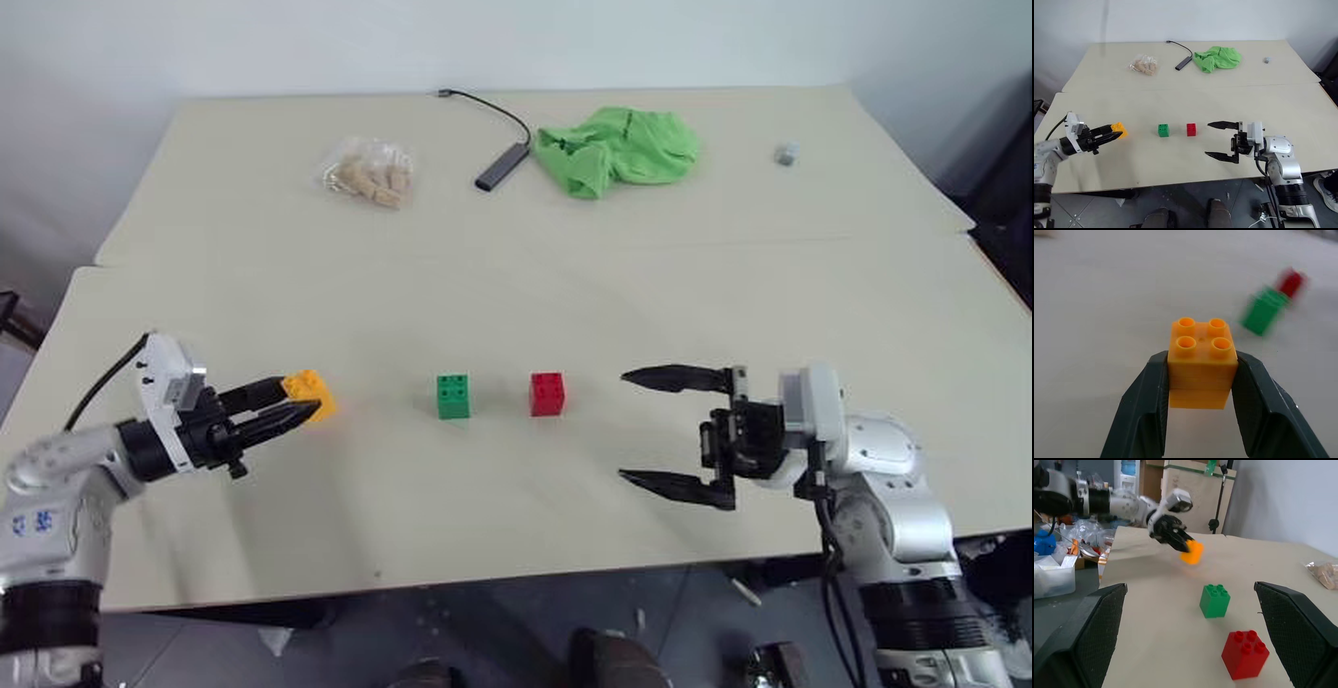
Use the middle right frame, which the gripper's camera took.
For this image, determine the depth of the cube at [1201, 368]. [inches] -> 3.3 in
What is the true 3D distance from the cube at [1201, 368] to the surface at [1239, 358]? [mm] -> 17 mm
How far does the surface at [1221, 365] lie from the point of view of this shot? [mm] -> 83 mm
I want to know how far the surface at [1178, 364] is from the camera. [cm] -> 8.3 cm
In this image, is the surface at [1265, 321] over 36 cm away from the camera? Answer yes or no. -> No
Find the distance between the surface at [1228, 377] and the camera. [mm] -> 87 mm
